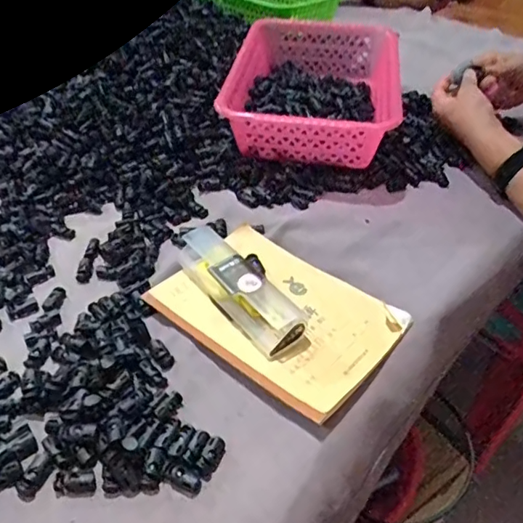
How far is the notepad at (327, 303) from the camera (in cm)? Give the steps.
Opposite edges: (176, 272), (349, 397)
Real size ≈ 19.8 cm
Size in the image = √((349 − 176)² + (397 − 272)²) = 213 px
Focal length ≈ 520 px
Distance = focal length × real size / size in the image = 520 × 19.8 / 213 = 48.3 cm
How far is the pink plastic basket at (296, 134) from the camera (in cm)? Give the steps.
Opposite edges: (213, 101), (402, 101)
Real size ≈ 26.2 cm
Size in the image = 402 − 213 = 189 px
Distance = focal length × real size / size in the image = 520 × 26.2 / 189 = 72.1 cm
